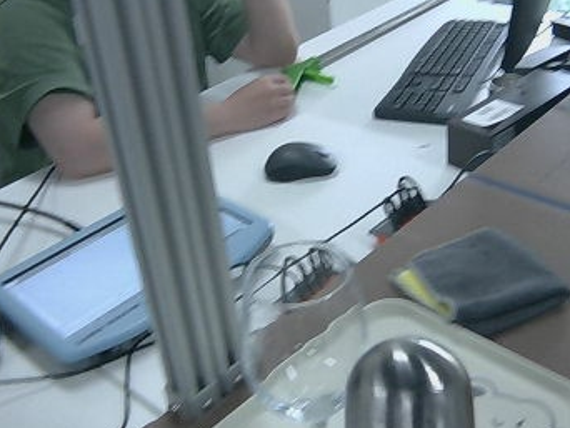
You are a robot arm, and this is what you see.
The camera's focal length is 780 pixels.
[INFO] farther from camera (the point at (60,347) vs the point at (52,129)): the point at (52,129)
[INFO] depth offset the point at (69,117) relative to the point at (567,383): 0.535 meters
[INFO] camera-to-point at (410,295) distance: 0.712 meters
